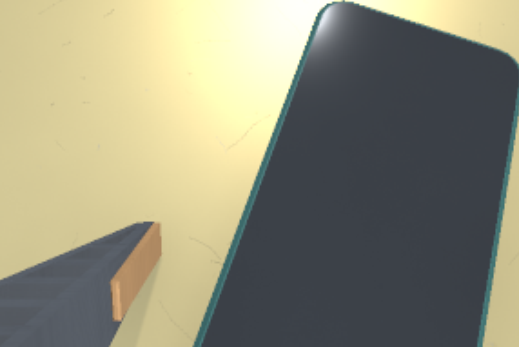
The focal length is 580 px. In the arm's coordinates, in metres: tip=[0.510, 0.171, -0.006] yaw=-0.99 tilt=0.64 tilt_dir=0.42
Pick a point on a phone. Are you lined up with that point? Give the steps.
Phone: pixel (371, 204)
Where the gripper would land, going straight down: (362, 238)
Error right in the image ~ 0.002 m
Error up in the image ~ 0.009 m
Image right, in the arm's axes = (cos(yaw), sin(yaw)) = (cos(-0.99), sin(-0.99)) = (0.549, -0.836)
Image up, in the arm's axes = (-sin(yaw), cos(yaw)) = (0.836, 0.549)
Move = error right * image right + error up * image up = 0.002 * (0.549, -0.836) + 0.009 * (0.836, 0.549) = (0.009, 0.003) m
New position = tip + move = (0.510, 0.171) + (0.009, 0.003) = (0.519, 0.174) m
Length of the move = sqrt(0.009**2 + 0.003**2) = 0.009 m
Lined up (within 0.02 m)? 0.009 < 0.02, so yes
